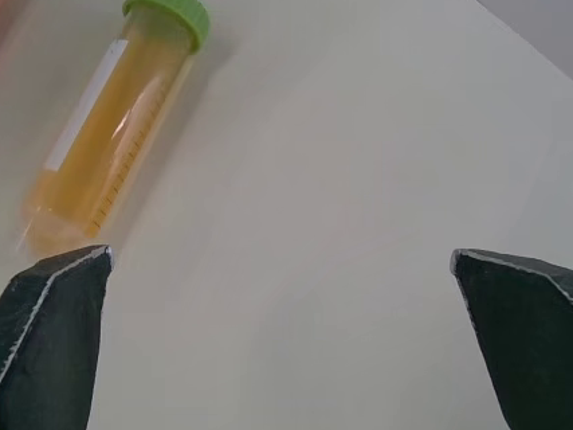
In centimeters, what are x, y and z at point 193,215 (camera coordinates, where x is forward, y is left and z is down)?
(21.8, 3.8, 0.0)

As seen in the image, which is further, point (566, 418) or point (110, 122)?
point (110, 122)

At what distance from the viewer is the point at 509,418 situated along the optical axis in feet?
0.285

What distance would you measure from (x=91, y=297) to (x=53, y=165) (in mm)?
118

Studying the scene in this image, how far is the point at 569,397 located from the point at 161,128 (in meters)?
0.185

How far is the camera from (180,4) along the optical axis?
0.665 feet

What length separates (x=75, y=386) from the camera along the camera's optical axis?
2.99 inches

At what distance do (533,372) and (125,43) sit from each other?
0.180 meters

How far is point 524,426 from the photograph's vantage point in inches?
3.28

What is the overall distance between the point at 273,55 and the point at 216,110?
41mm

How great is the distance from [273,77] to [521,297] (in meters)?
0.185

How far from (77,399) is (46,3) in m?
0.199

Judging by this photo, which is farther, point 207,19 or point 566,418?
point 207,19

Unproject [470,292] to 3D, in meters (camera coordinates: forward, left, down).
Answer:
(0.100, -0.033, 0.014)

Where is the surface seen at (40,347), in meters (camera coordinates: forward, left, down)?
(0.065, 0.031, 0.017)

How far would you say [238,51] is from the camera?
0.800 feet

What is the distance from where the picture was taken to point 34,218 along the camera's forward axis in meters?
0.194

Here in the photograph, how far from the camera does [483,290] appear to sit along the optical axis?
9.5cm

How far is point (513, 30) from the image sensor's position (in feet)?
0.994

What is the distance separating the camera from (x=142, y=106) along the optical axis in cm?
20.1
